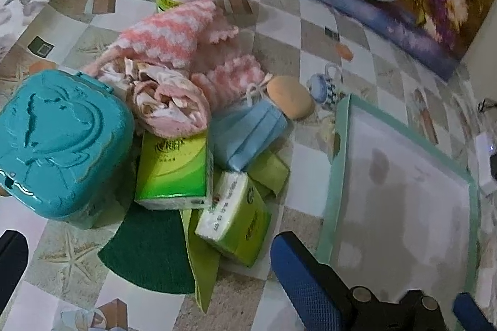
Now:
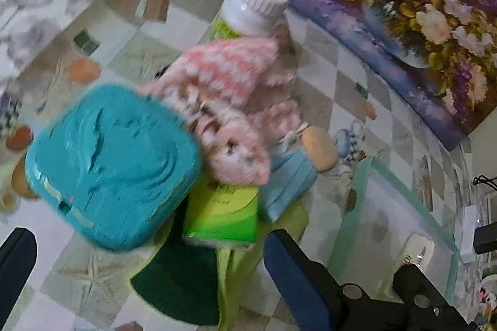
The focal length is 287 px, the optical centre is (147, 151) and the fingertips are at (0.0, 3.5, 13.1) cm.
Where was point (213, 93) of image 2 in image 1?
[152, 60]
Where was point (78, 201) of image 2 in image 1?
[18, 175]
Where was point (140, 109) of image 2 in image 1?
[68, 84]
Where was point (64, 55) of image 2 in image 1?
[21, 62]
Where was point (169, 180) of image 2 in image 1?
[97, 141]
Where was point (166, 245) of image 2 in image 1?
[129, 215]
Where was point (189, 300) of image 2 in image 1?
[166, 269]
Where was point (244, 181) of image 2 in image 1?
[182, 131]
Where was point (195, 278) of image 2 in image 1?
[166, 245]
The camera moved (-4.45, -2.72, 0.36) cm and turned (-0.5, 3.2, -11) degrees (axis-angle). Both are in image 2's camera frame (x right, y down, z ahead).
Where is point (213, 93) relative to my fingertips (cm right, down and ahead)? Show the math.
Match in image 1: (152, 60)
Lens distortion: small
Corrected for the turn = (152, 60) rotated by (0.5, -3.2, 11) degrees = (154, 58)
Parallax in x = 154 - 213 = -59 px
Pixels from centre = 154 - 147 = 7 px
Depth = (focal length * move right - pixels from centre * move ahead) / parallax = (287 * (-4.45) - 7 * 0.36) / (-59) = (-1277.15 - 2.52) / (-59) = -1279.67 / (-59) = 21.7 cm
Right of the camera ~ 5.2 cm
Down from the camera ~ -4.5 cm
From the fingertips = (right, down, depth) - fingertips = (5.2, -4.5, 21.7) - (0.0, 3.5, 13.1) = (5.2, -8.0, 8.6) cm
Between the fingers? no
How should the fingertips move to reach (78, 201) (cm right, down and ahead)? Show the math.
Match in image 1: (18, 175)
Lens distortion: too large to triangulate
Depth by eye ~ 13.6 cm
Right of the camera ~ -3.4 cm
Down from the camera ~ 2.5 cm
From the fingertips = (right, down, depth) - fingertips = (-3.4, 2.5, 13.6) - (0.0, 3.5, 13.1) = (-3.4, -1.0, 0.5) cm
Between the fingers? maybe
